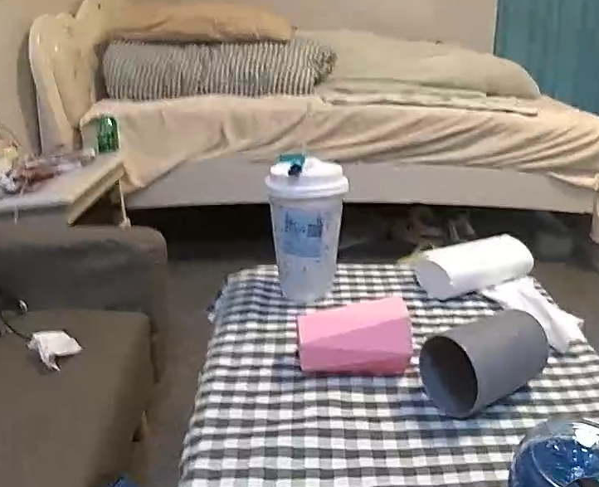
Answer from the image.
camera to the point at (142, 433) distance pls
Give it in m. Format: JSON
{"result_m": 1.004}

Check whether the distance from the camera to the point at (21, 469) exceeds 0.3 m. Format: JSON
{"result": true}

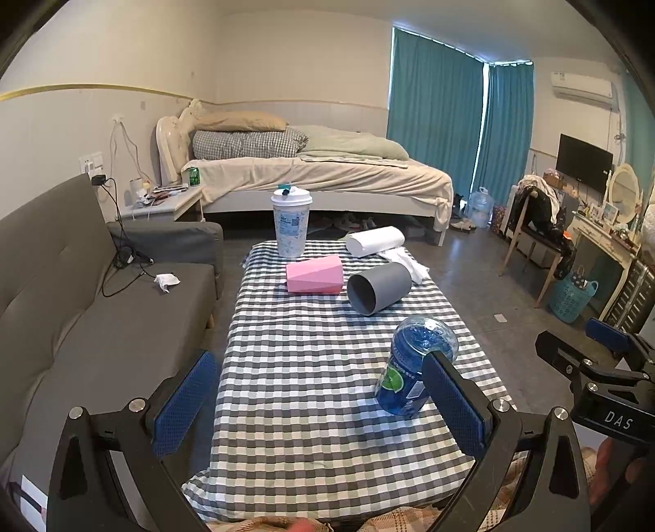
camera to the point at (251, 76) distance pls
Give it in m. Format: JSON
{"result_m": 2.202}

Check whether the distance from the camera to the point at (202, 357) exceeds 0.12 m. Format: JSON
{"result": false}

